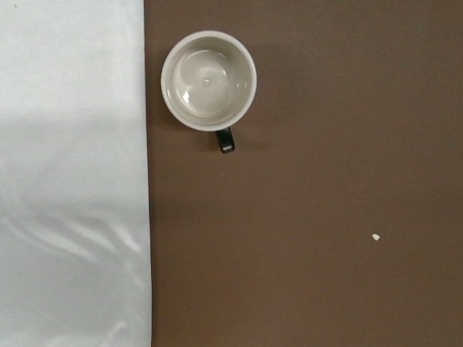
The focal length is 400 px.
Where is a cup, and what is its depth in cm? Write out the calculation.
Position in the image: (208, 69)
Endpoints: (190, 128), (226, 34)
Apparent size = √((226 - 190)² + (128 - 34)²) = 101 px
True size ≈ 10.6 cm
Distance from the camera = focal length · true size / apparent size = 400 · 10.6 / 101 = 42.0 cm
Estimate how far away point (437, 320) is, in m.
0.56
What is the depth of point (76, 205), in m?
0.52
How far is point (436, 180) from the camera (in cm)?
49.8
